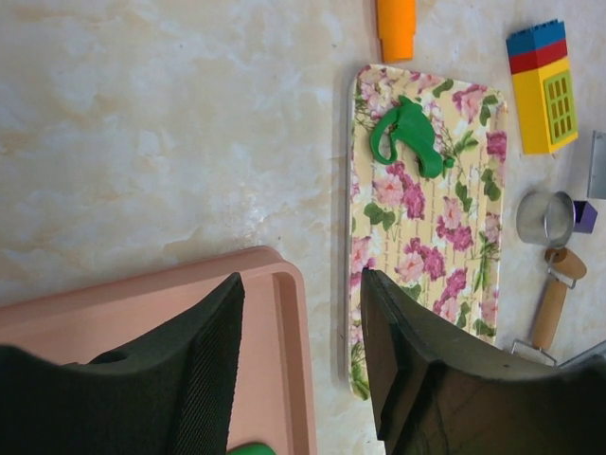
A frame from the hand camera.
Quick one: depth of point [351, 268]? 36.0 centimeters
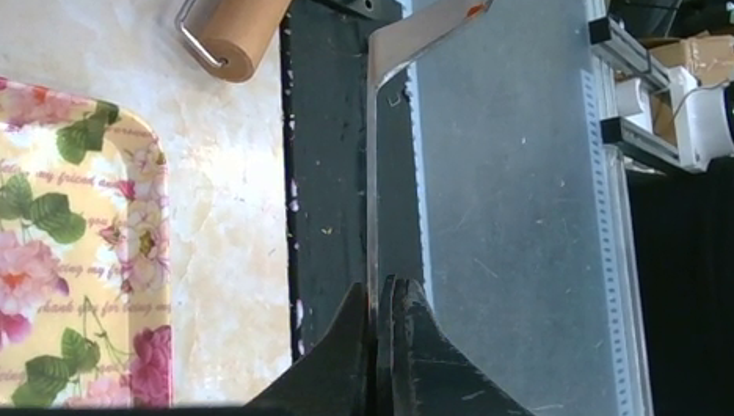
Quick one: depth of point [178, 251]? 31.3 centimeters
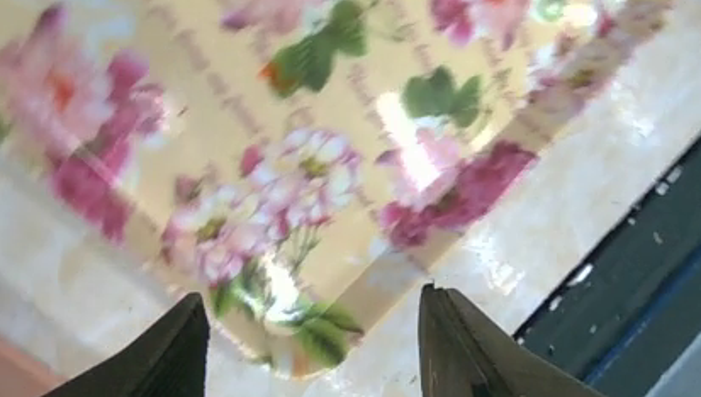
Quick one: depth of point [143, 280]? 22.1 centimeters
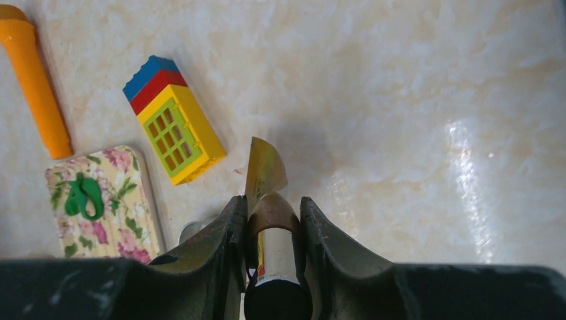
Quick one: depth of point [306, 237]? 10.4 centimeters
